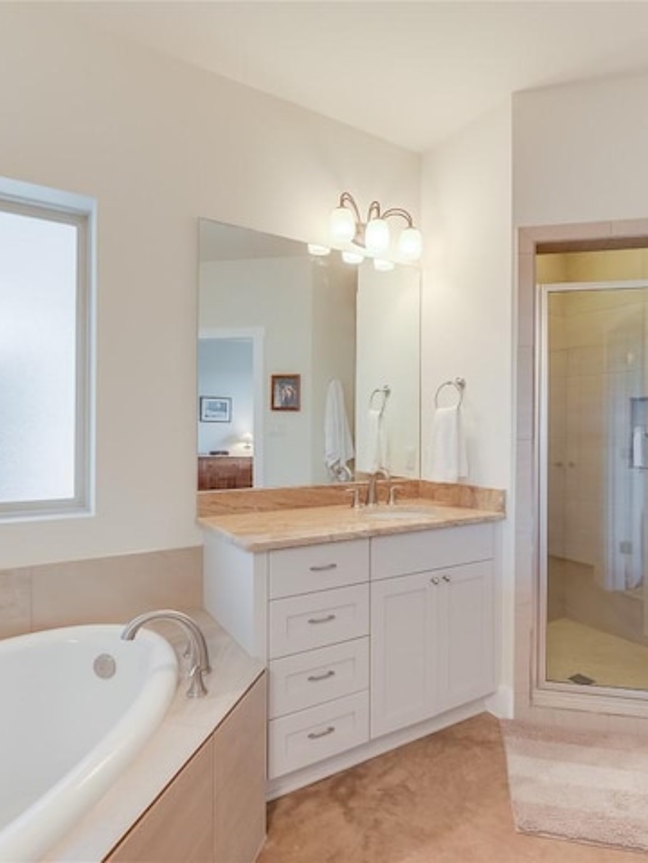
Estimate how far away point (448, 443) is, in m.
2.44
